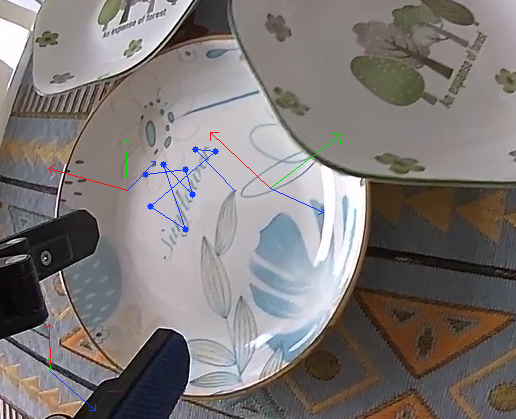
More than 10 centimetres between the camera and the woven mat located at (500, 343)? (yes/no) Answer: Yes
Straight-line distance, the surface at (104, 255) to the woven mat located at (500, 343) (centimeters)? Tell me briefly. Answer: Looks like 20.7 centimetres.
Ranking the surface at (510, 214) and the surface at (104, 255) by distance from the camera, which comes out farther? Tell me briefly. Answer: The surface at (104, 255) is further away.
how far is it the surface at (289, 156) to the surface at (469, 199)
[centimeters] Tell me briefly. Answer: Just about 9.0 centimetres.
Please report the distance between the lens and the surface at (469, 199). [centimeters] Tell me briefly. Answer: It's about 17.3 centimetres away.
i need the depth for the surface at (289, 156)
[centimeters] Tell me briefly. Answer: Roughly 21.0 centimetres from the viewpoint.
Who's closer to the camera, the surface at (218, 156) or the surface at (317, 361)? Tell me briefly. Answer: The surface at (317, 361) sits closer.
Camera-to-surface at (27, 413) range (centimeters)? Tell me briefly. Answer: The surface at (27, 413) sits about 24.4 centimetres away.
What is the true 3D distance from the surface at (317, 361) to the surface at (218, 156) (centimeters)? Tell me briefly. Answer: 11.5 centimetres
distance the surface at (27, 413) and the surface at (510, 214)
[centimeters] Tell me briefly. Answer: Around 32.3 centimetres.
